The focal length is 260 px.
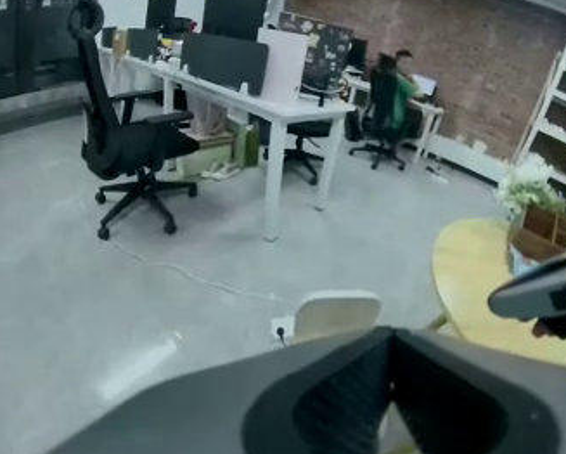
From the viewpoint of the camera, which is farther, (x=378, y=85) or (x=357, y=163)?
(x=357, y=163)

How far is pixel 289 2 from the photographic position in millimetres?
3860

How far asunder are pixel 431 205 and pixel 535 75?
2.341 m

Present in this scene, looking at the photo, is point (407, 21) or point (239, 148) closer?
point (239, 148)

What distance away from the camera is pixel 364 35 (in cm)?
321.6

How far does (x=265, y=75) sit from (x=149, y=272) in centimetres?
107.1

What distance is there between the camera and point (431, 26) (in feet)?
8.250

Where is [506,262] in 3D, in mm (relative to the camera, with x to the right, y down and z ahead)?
(502, 100, 453)

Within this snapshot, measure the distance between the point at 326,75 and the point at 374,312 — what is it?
1.157 meters

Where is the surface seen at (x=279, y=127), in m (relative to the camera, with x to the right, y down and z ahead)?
(-0.032, -0.447, 1.170)

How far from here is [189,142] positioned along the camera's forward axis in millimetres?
1505

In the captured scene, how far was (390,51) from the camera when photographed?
3.045 meters

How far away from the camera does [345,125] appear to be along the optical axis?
3245mm

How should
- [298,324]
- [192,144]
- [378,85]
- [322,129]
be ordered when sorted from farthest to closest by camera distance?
[378,85] → [322,129] → [192,144] → [298,324]

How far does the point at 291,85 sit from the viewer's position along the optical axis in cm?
109.9

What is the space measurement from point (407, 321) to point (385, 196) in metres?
1.266

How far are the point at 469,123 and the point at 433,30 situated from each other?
4.720 feet

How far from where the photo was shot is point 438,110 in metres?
2.538

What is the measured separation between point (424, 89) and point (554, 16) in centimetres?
204.4

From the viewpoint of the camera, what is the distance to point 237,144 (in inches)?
84.79

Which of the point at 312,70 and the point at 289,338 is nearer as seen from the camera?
the point at 289,338

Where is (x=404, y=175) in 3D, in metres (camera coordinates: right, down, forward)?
(1.277, -0.551, 2.555)

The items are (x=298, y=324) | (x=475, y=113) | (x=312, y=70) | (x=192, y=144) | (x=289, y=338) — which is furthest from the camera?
(x=475, y=113)
